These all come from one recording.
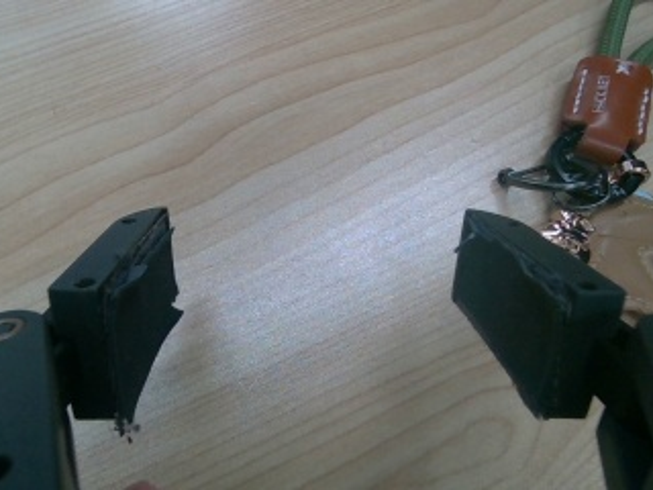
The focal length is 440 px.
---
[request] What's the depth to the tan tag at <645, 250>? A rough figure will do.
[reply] The range from the camera to the tan tag at <645, 250> is 142 mm.
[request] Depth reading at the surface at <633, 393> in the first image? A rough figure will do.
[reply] The surface at <633, 393> in the first image sits 68 mm from the camera.
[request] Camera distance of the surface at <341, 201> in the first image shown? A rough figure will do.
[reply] The camera's distance to the surface at <341, 201> in the first image shown comes out to 143 mm.
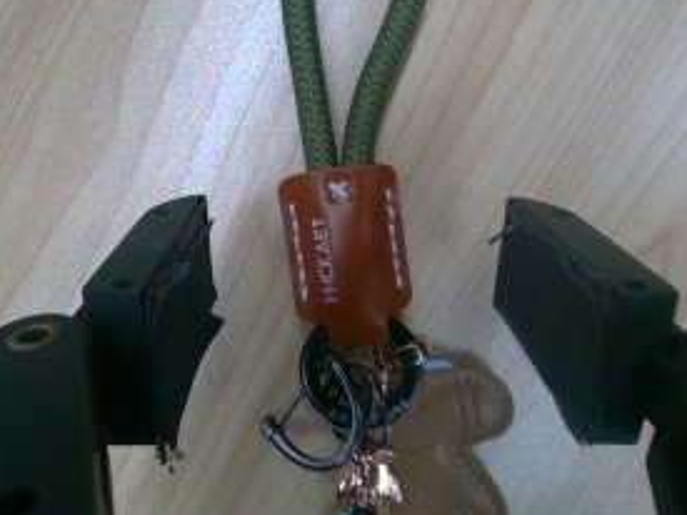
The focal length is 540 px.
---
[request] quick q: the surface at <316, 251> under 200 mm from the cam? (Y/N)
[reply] Y.
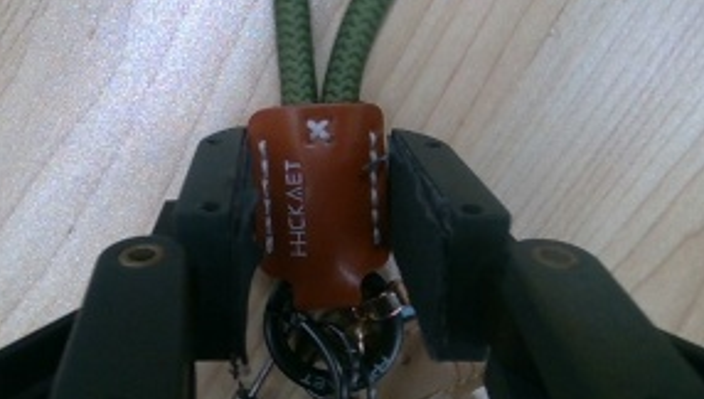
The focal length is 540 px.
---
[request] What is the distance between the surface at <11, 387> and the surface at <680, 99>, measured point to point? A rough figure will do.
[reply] The distance separating the surface at <11, 387> and the surface at <680, 99> is roughly 132 mm.
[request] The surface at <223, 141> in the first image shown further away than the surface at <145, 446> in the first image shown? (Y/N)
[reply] Y.
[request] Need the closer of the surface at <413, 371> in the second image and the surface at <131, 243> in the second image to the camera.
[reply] In the comparison between the surface at <413, 371> in the second image and the surface at <131, 243> in the second image, the closer to the camera is the surface at <131, 243> in the second image.
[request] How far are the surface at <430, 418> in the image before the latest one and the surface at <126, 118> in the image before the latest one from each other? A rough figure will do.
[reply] The distance separating the surface at <430, 418> in the image before the latest one and the surface at <126, 118> in the image before the latest one is roughly 99 mm.
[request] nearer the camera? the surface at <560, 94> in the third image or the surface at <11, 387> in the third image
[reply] Comparing how far the surface at <560, 94> in the third image and the surface at <11, 387> in the third image are from the camera, the nearer is the surface at <11, 387> in the third image.
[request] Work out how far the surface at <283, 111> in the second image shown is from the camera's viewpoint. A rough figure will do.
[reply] The estimated depth of the surface at <283, 111> in the second image shown from the camera is 123 mm.
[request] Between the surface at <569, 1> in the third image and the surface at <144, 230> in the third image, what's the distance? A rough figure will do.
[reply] As the crow flies, the surface at <569, 1> in the third image to the surface at <144, 230> in the third image is 99 mm.
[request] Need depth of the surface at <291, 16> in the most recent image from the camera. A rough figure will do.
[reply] Along the camera's viewing axis, the surface at <291, 16> in the most recent image is 102 mm out.
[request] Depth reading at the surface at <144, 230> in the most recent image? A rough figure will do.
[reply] The camera depth at the surface at <144, 230> in the most recent image is 108 mm.
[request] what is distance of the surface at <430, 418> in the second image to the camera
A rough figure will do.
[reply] The depth of the surface at <430, 418> in the second image is 128 mm.
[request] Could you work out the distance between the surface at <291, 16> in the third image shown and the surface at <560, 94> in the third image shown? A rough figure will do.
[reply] As the crow flies, the surface at <291, 16> in the third image shown to the surface at <560, 94> in the third image shown is 58 mm.
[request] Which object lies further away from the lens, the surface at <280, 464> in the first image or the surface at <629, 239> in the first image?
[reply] Looking at the surface at <280, 464> in the first image and the surface at <629, 239> in the first image, the one further back is the surface at <629, 239> in the first image.
